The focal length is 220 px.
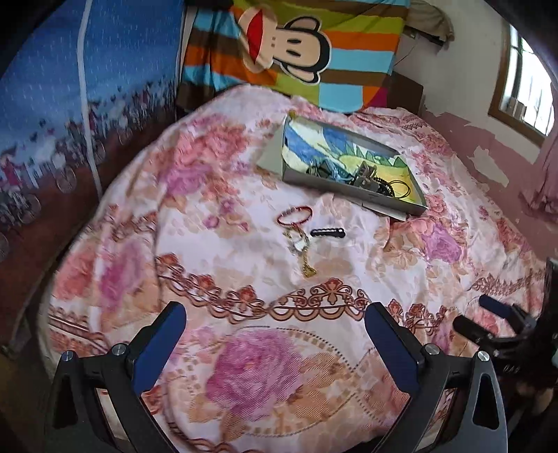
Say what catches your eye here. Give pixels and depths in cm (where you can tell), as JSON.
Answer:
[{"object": "window", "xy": [523, 105]}, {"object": "floral bedspread", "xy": [244, 366], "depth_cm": 16.1}]

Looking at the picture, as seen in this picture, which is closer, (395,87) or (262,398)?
(262,398)

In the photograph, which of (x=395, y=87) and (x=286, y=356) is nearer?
(x=286, y=356)

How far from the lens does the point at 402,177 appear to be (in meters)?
0.49

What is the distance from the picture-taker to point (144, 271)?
0.19m

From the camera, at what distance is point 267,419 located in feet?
0.41

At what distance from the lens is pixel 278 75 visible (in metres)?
1.04

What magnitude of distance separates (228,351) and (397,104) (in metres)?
2.00

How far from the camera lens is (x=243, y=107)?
21.21 inches

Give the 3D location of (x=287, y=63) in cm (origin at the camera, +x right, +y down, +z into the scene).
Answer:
(8.3, -121.1, 106.6)

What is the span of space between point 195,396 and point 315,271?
19.4 cm

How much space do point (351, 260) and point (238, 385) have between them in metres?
0.19

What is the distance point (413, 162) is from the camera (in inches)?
25.96

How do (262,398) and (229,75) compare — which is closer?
(262,398)

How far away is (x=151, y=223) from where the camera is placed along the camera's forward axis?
9.43 inches

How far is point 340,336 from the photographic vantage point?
17.1 centimetres

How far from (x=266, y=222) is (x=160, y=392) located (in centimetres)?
25.6

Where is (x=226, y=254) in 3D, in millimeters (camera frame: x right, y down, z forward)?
(-62, 14, 267)
